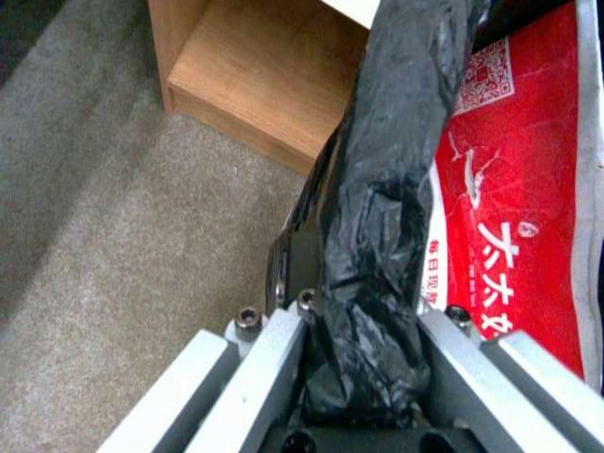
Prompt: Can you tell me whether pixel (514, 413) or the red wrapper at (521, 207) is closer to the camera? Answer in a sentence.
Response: Of pixel (514, 413) and the red wrapper at (521, 207), the one in front from the camera's view is pixel (514, 413).

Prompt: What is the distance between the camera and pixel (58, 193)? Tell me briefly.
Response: Pixel (58, 193) appears at a camera distance of 46.4 cm.

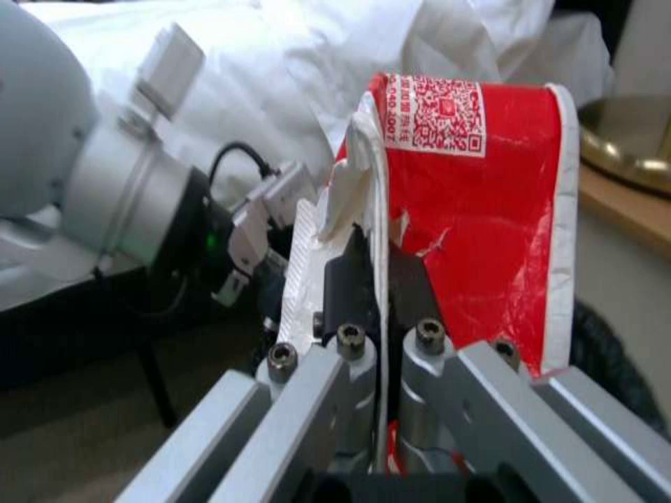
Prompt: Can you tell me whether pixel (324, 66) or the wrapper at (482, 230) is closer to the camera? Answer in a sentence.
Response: Of pixel (324, 66) and the wrapper at (482, 230), the one in front from the camera's view is the wrapper at (482, 230).

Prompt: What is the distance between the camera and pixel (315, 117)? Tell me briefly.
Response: Pixel (315, 117) appears at a camera distance of 46.2 cm.

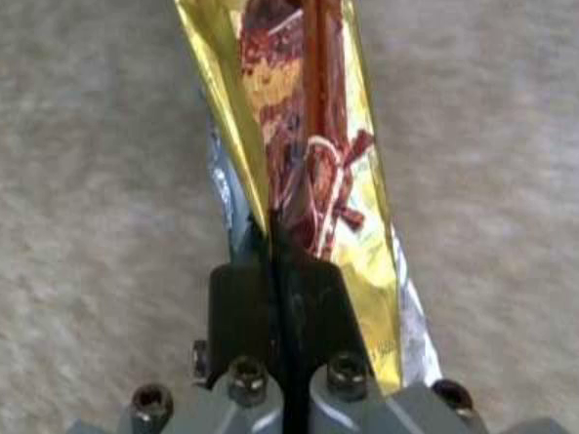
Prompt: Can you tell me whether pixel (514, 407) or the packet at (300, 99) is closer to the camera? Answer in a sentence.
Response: Of pixel (514, 407) and the packet at (300, 99), the one in front from the camera's view is the packet at (300, 99).

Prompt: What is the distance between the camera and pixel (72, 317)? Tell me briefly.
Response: Pixel (72, 317) appears at a camera distance of 12.1 cm.

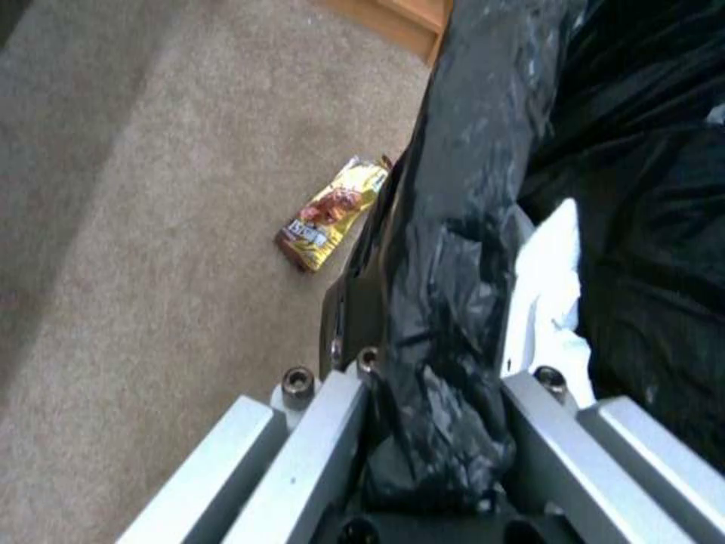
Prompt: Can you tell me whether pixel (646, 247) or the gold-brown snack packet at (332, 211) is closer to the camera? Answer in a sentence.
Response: Of pixel (646, 247) and the gold-brown snack packet at (332, 211), the one in front from the camera's view is pixel (646, 247).

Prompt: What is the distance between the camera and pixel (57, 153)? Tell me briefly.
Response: Pixel (57, 153) appears at a camera distance of 47.9 cm.

